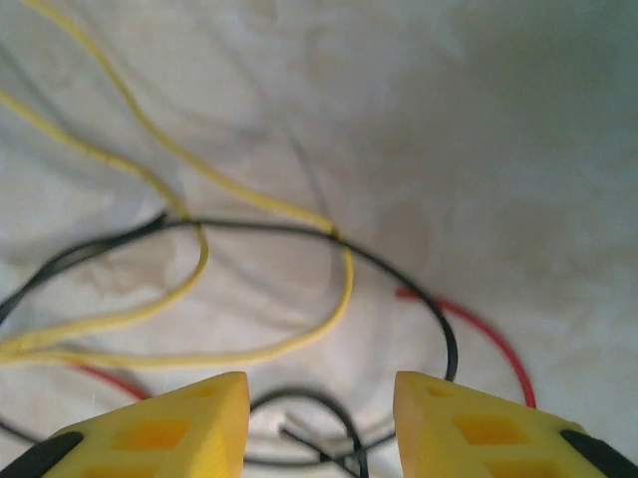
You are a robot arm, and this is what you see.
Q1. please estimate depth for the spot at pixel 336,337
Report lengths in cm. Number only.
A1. 14.9

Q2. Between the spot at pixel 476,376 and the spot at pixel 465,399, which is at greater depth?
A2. spot at pixel 476,376

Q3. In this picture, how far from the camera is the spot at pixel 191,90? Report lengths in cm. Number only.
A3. 14.9

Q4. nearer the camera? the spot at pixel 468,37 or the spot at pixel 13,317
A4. spot at pixel 468,37

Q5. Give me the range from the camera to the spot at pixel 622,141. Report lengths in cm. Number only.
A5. 13.1

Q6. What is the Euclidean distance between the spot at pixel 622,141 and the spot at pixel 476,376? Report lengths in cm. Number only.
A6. 9.6

